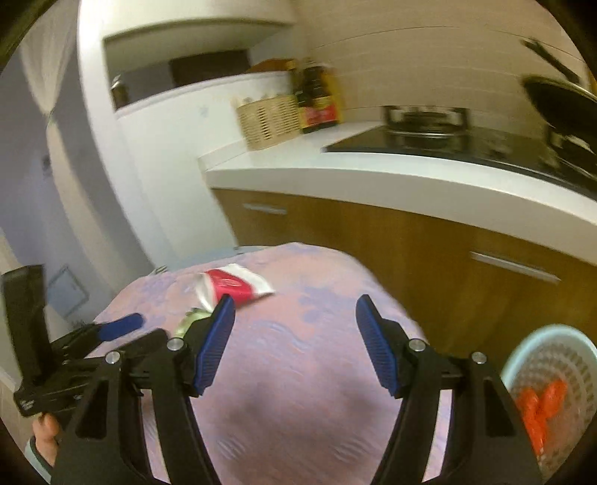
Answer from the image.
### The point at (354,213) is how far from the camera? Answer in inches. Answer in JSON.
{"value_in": 13.6}

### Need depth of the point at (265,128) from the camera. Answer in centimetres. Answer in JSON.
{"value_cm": 59.4}

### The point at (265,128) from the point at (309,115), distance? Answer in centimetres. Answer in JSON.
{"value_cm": 18.7}

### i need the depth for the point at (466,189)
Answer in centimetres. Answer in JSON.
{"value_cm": 19.4}

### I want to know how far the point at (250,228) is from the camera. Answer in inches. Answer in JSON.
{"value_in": 23.6}

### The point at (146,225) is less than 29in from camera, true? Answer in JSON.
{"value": true}

